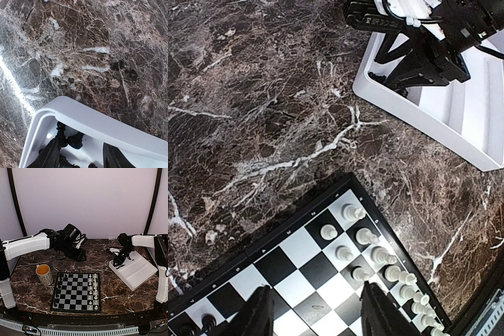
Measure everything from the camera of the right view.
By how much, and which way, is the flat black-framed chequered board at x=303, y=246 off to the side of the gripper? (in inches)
left: 0.5 inches
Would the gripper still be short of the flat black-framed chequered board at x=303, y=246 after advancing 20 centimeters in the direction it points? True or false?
false
